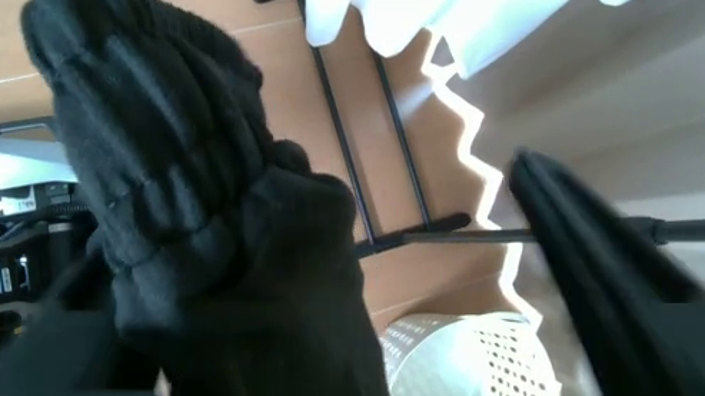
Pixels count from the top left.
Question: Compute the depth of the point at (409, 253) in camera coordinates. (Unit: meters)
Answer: 1.25 metres

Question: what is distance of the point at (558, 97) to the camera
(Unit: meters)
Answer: 0.90 metres

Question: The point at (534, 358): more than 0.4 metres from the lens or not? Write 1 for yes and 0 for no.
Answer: 1

